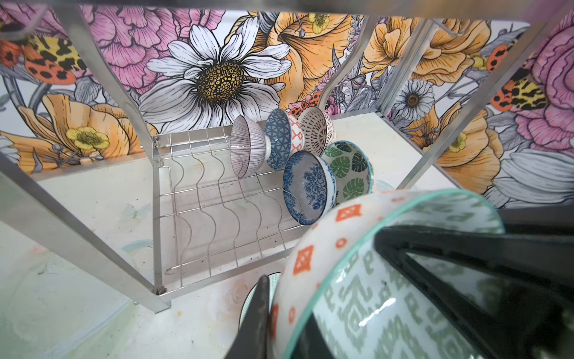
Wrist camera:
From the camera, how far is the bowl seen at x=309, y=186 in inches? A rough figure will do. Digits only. 15
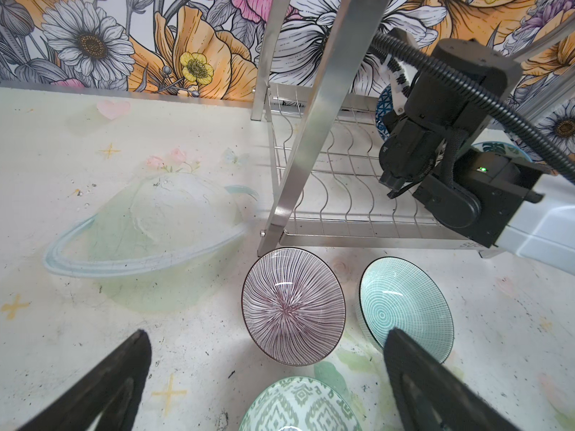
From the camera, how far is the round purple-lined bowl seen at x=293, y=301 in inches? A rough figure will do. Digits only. 12
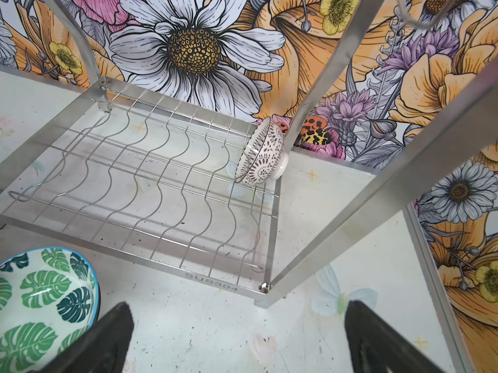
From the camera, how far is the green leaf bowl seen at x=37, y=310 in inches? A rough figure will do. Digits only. 9
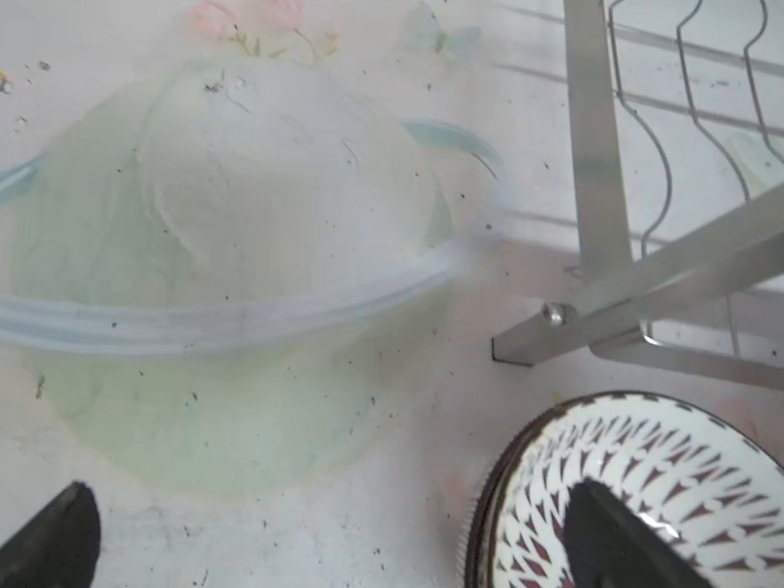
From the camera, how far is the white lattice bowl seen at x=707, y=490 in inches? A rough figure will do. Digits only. 7
